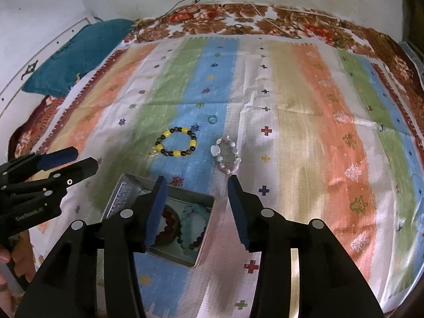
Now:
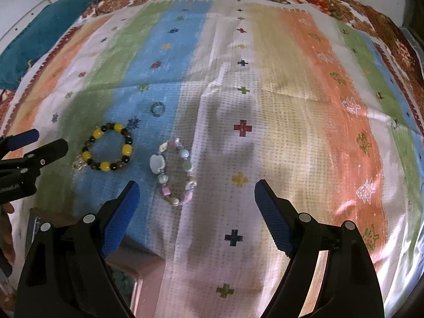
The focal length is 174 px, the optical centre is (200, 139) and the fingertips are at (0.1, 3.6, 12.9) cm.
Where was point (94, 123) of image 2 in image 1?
[163, 127]
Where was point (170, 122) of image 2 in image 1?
[221, 127]
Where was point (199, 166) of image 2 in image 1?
[241, 151]
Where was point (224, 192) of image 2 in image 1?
[257, 165]
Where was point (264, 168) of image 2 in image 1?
[279, 152]
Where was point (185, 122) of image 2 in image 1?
[231, 127]
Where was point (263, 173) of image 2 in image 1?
[279, 155]
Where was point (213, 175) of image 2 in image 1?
[250, 156]
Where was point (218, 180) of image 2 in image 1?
[253, 159]
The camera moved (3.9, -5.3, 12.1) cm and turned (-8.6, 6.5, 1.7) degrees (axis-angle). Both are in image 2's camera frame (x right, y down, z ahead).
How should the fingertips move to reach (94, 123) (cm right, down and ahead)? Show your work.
In image 1: (163, 127)
Lens distortion: too large to triangulate
Estimated depth ≈ 22.7 cm
Right of the camera ≈ -15.9 cm
Down from the camera ≈ -2.5 cm
From the fingertips = (right, down, depth) - fingertips = (-15.9, -2.5, 22.7) - (0.1, 3.6, 12.9) = (-16.0, -6.1, 9.8) cm
Between the fingers? no
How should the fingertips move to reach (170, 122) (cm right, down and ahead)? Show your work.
In image 1: (221, 127)
Lens distortion: small
Without the rotation = (221, 127) rotated by (8.6, -6.5, -1.7) degrees = (201, 100)
Parallax in x = 201 - 170 = 31 px
Pixels from centre = 201 - 200 = 1 px
Depth = (focal length × move right - pixels from centre × move ahead) / parallax = (174 × 3.9 - 1 × 12.1) / 31 = (678.6 - 12.1) / 31 = 666.5 / 31 = 21.5 cm
Right of the camera = (x - centre x) × depth / focal length = (170 - 200) × 21.5 / 174 = -3.7 cm
Down from the camera = (y - centre y) × depth / focal length = (122 - 139) × 21.5 / 174 = -2.1 cm
From the fingertips = (right, down, depth) - fingertips = (-3.7, -2.1, 21.5) - (0.1, 3.6, 12.9) = (-3.8, -5.7, 8.6) cm
Between the fingers? no
